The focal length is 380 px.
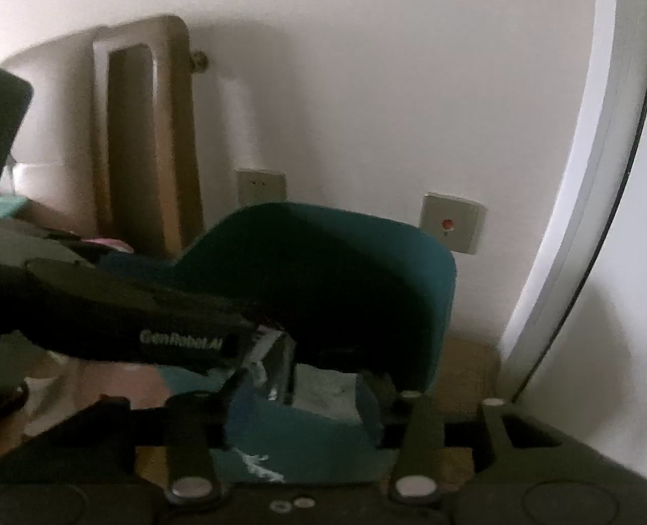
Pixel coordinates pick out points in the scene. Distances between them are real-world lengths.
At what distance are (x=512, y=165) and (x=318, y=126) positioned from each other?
0.267m

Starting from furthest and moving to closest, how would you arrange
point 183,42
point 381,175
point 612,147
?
point 381,175 → point 183,42 → point 612,147

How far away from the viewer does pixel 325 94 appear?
0.473m

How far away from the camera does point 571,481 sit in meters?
0.049

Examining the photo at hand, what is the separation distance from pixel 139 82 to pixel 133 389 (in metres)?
0.451

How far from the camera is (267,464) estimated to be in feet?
0.856

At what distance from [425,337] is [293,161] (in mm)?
323

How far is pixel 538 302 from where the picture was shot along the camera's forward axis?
49.3 cm

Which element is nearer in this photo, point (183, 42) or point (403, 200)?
point (183, 42)

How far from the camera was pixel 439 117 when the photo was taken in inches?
17.70

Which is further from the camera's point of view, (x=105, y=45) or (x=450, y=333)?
(x=450, y=333)

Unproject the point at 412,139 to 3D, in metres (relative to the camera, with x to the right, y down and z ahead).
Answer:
(0.118, -0.163, 0.479)

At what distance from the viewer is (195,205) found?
1.739 feet

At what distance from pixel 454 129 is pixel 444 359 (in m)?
0.359

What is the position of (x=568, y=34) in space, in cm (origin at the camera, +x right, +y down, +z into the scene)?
(29.2, -27.8, 32.6)

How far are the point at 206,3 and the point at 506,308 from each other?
659 millimetres

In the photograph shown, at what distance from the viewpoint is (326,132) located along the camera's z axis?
507mm

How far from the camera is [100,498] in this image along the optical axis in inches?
1.75

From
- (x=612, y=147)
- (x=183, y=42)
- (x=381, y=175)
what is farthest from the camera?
(x=381, y=175)

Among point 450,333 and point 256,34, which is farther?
point 450,333

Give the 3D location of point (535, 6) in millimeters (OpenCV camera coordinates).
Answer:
(248, -305, 322)

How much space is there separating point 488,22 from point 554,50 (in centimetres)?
8.7

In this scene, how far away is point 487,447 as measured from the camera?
0.225 ft
